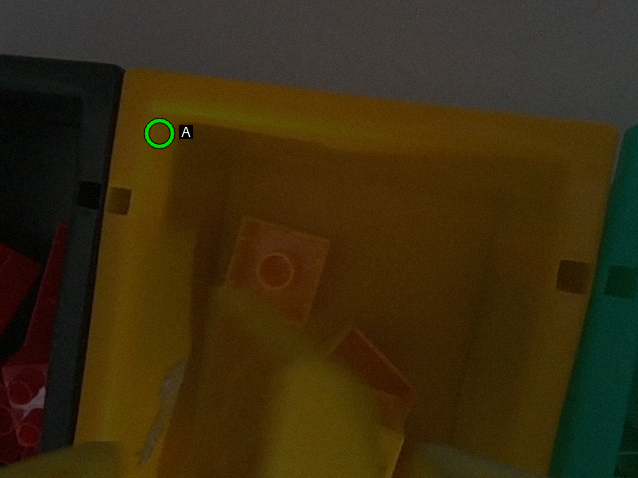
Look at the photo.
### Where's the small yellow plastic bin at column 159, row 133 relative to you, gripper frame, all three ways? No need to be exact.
28 mm left, 35 mm up and 82 mm forward

